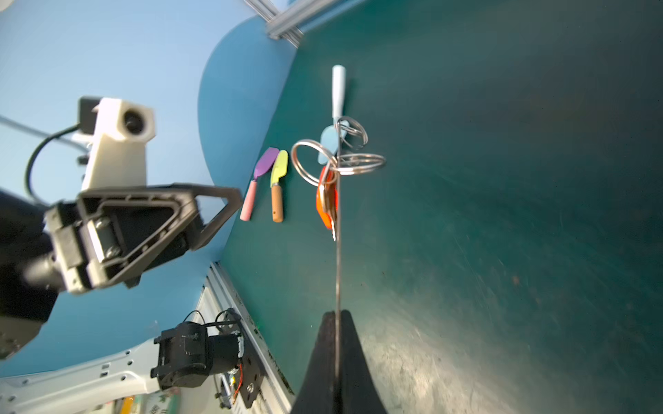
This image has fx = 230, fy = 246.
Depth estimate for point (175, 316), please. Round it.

about 71 cm

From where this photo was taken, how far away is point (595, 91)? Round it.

about 22 cm

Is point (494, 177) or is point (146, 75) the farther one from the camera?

point (146, 75)

